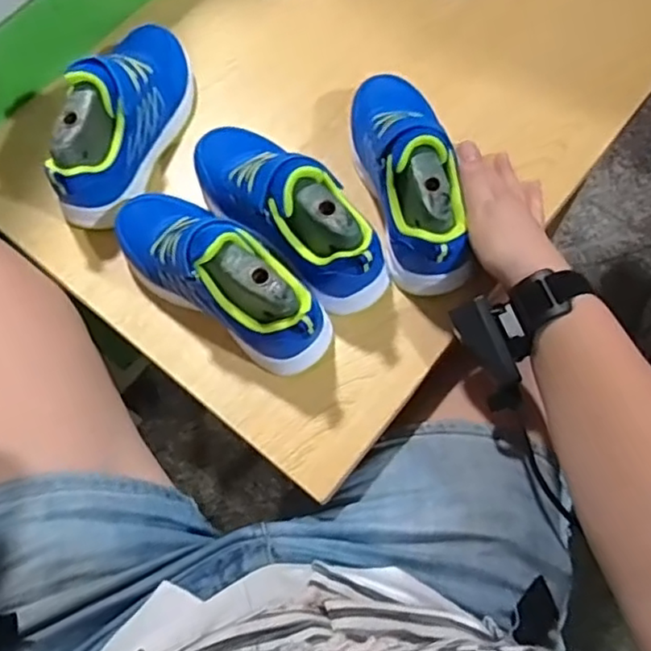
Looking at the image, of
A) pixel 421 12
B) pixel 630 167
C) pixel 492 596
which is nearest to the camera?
pixel 492 596

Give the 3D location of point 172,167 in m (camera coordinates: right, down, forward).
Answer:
(-0.143, -0.148, 0.594)

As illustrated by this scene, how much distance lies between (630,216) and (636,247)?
0.080m

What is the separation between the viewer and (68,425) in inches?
18.66

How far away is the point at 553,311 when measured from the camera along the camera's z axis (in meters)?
0.433

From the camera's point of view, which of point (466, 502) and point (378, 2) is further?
point (378, 2)

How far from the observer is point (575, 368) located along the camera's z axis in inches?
16.61

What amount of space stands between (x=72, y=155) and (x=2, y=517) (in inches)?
10.96

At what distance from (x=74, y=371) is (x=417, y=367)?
274mm

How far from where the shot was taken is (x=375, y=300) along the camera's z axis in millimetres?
528

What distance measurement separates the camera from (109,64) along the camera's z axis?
528 mm

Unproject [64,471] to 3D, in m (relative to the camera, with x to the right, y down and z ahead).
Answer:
(-0.186, 0.104, 0.450)

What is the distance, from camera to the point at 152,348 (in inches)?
20.53

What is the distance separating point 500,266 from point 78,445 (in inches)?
13.35

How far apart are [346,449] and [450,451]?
84mm

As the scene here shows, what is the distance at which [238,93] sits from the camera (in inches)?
24.64

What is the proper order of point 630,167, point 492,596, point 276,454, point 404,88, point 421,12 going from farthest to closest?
1. point 630,167
2. point 421,12
3. point 404,88
4. point 276,454
5. point 492,596

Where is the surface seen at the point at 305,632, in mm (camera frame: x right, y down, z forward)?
(-10, 150, 309)

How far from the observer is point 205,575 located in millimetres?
427

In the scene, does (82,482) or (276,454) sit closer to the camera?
(82,482)

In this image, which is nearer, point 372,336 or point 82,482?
point 82,482

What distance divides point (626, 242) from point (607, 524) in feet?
3.824

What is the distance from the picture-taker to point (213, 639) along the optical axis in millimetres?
314
